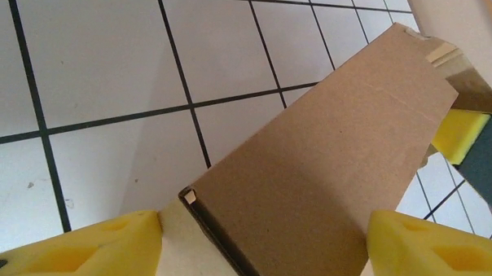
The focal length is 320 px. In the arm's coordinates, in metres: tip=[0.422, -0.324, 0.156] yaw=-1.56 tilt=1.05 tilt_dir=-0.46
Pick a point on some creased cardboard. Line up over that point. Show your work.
Creased cardboard: pixel (288, 202)
Spot straight below the gripper: (264, 225)
Error right in the image: about 0.003 m
Error up in the image: about 0.006 m
Image right, in the arm's axes = (cos(yaw), sin(yaw)) = (cos(-1.56), sin(-1.56)) = (0.011, -1.000)
Image up, in the arm's axes = (-sin(yaw), cos(yaw)) = (1.000, 0.011)
Move = error right * image right + error up * image up = 0.003 * (0.011, -1.000) + 0.006 * (1.000, 0.011) = (0.006, -0.003) m
New position = tip + move = (0.422, -0.324) + (0.006, -0.003) = (0.428, -0.327) m
Length of the move = sqrt(0.006^2 + (-0.003)^2) = 0.007 m
Lined up before the move (within 0.02 m)? 0.007 < 0.02, so yes
